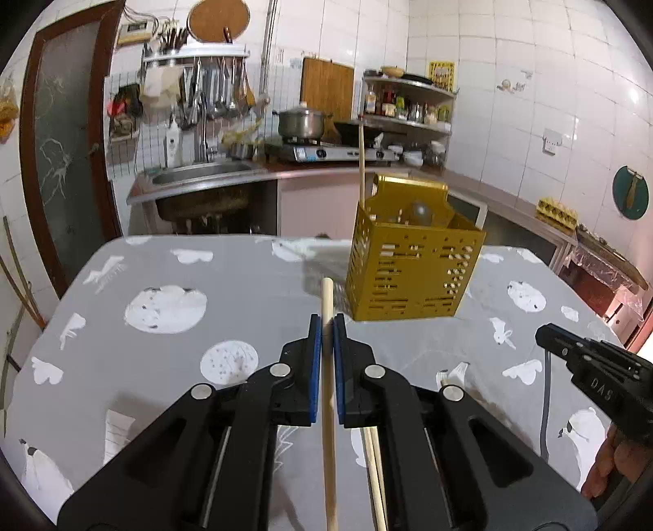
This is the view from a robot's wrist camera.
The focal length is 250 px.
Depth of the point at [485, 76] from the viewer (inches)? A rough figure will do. It's roughly 49in from the lens.
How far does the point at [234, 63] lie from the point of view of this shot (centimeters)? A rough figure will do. Estimated at 102cm.
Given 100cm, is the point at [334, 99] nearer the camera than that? no
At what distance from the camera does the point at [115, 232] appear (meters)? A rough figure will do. The camera is 1.09m from the point at [115, 232].
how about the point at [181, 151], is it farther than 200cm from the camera no
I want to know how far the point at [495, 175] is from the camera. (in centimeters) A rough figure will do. The camera is 149cm from the point at [495, 175].
